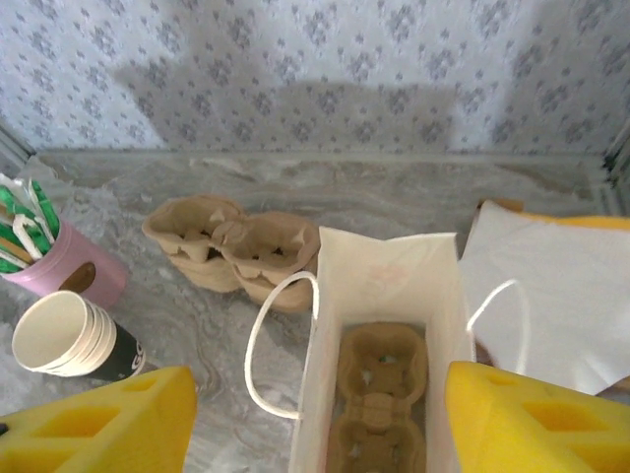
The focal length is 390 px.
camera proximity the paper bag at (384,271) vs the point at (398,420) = paper bag at (384,271)
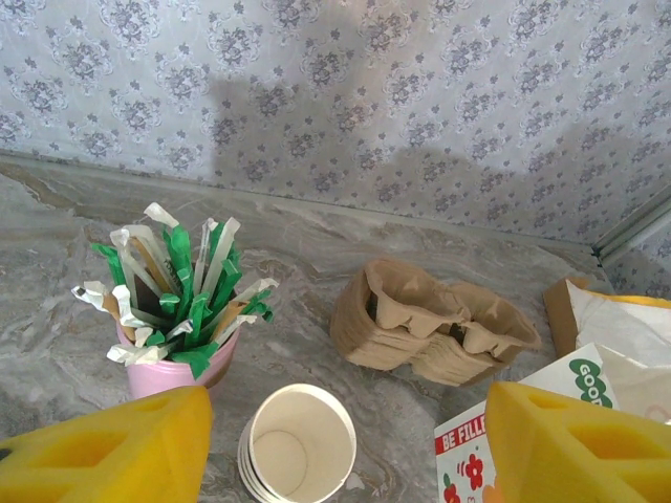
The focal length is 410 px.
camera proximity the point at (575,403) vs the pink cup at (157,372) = point at (575,403)
